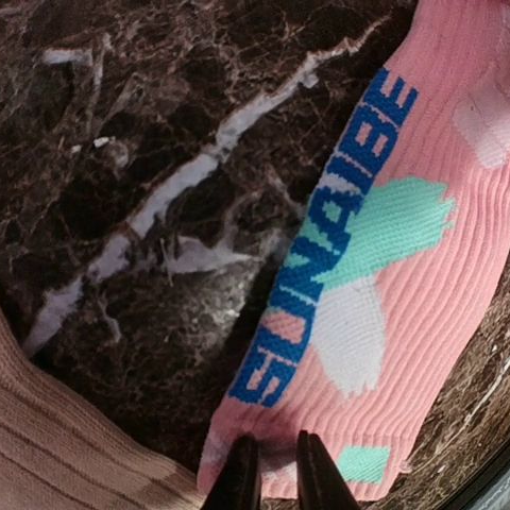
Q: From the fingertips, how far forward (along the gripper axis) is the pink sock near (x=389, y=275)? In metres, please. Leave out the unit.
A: 0.021
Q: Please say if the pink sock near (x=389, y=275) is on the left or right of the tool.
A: right
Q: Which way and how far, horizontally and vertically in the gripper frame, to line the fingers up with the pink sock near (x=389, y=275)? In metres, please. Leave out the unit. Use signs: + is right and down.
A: [0.029, -0.044]
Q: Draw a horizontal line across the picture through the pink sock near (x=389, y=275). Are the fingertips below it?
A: yes
